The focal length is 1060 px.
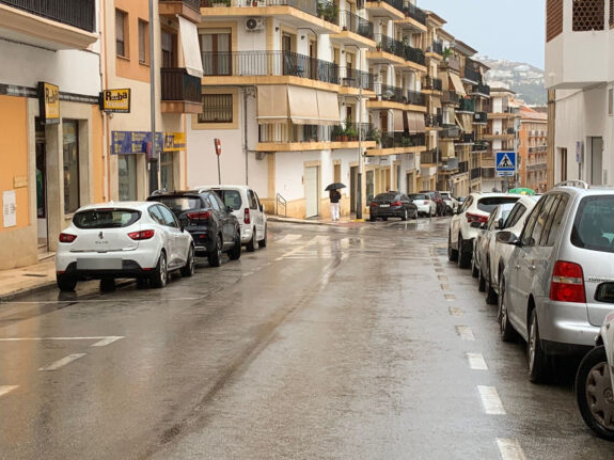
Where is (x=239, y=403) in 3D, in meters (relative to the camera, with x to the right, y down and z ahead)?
(-0.54, 1.39, 8.45)

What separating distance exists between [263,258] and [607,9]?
1145 cm

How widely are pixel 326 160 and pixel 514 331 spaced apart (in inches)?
1886

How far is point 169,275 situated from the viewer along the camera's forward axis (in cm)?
2111

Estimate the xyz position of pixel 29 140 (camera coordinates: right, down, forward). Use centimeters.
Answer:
(-621, -201, 2345)

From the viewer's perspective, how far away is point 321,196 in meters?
58.6

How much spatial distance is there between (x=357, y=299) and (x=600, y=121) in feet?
53.4

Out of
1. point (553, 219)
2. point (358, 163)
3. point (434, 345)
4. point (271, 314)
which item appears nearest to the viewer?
point (553, 219)

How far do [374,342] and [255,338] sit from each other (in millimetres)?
1355

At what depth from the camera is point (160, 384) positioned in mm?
9308

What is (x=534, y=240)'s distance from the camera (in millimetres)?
10375

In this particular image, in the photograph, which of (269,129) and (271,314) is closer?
(271,314)

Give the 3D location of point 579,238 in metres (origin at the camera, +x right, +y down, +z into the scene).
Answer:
(2.28, 0.07, 8.97)

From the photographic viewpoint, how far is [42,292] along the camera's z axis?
18458mm

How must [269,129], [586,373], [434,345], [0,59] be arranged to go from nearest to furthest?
[586,373], [434,345], [0,59], [269,129]

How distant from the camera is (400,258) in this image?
26313mm

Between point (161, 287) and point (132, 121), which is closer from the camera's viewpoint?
point (161, 287)

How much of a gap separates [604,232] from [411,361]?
254cm

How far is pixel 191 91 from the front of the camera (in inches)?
1445

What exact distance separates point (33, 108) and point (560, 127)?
21.7 meters

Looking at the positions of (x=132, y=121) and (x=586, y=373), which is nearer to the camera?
(x=586, y=373)

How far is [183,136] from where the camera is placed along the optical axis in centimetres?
3683

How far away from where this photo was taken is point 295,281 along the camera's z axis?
19756 mm
